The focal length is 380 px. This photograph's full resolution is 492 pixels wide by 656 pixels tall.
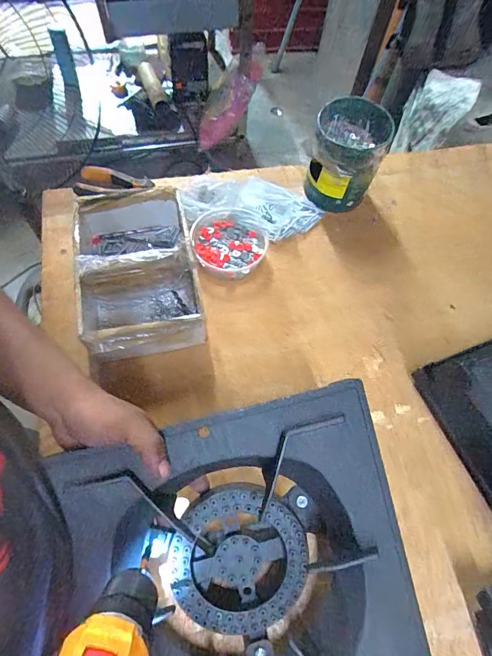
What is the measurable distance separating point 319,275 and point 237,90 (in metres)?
1.098

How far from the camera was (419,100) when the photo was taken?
0.992 metres

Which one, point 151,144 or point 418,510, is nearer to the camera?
point 418,510

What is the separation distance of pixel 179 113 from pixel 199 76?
0.483 ft

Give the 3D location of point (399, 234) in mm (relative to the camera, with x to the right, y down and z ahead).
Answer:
(249, -152, 617)

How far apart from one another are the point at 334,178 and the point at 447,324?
27.2cm

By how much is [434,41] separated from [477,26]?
0.123 m

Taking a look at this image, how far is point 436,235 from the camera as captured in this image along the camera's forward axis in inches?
24.61

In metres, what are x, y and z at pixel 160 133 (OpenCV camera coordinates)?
(-0.337, -0.767, 1.493)

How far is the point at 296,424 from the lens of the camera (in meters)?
0.335

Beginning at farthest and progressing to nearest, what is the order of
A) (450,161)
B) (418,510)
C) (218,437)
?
(450,161) → (418,510) → (218,437)

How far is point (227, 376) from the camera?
518 millimetres

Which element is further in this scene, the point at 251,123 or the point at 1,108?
the point at 251,123

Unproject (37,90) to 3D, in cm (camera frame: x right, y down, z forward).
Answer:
(-81.6, -93.0, 148.6)

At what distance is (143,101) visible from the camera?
4.978 ft

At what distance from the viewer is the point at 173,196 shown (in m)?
0.532

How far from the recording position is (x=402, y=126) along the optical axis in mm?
1097

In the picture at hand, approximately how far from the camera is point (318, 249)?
1.986ft

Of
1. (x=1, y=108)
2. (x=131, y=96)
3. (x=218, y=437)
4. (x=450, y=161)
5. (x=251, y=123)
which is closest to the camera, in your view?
(x=218, y=437)

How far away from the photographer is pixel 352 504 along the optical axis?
345 millimetres

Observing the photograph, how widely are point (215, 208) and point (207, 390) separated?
0.914 ft

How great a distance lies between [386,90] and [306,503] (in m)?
1.577
